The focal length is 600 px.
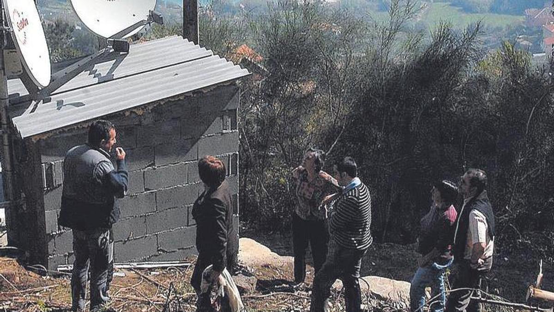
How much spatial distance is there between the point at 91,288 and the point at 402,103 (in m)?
8.71

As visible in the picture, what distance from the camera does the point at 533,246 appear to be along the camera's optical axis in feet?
36.8

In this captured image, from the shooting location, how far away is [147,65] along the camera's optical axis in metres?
7.53

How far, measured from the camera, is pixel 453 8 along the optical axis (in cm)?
2778

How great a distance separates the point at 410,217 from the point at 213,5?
796cm

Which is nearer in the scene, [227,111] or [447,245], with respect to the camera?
[447,245]

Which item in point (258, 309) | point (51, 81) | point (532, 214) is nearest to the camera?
point (258, 309)

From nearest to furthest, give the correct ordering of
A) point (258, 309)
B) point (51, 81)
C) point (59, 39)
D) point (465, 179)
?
point (465, 179) → point (258, 309) → point (51, 81) → point (59, 39)

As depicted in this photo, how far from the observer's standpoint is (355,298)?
17.1ft

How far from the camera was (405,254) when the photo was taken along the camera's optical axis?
36.6ft

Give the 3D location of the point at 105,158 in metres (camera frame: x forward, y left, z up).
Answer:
(4.66, 1.33, -0.02)

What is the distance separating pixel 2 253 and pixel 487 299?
4.99 meters

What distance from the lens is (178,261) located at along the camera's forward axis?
7328 millimetres

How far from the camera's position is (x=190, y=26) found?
1143 cm

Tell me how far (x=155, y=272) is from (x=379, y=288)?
8.66 feet

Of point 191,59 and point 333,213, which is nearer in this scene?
point 333,213

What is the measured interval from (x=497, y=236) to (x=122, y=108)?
26.4 ft

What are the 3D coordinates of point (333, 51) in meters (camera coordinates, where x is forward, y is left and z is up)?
(12.86, -1.20, 2.24)

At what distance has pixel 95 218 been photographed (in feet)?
15.2

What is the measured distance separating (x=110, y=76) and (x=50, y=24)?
22.1 m

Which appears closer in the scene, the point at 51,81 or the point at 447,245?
the point at 447,245

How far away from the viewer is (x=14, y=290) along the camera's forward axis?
5.73m

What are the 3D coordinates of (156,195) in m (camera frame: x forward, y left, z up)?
(6.96, 1.40, -0.45)
